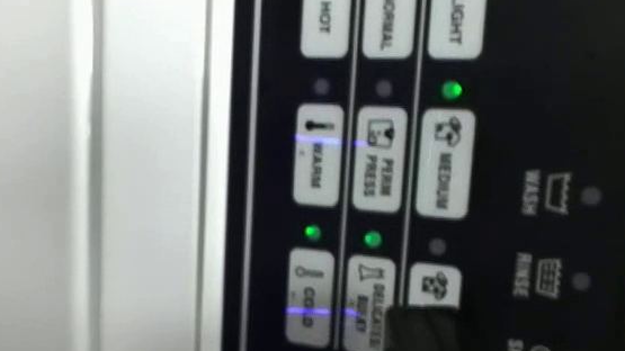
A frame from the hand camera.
point column 567, row 279 distance from lens	7 in.
point column 458, row 37 distance from lens	8 in.
point column 409, row 243 distance from lens	8 in.
point column 624, row 205 distance from lens	7 in.
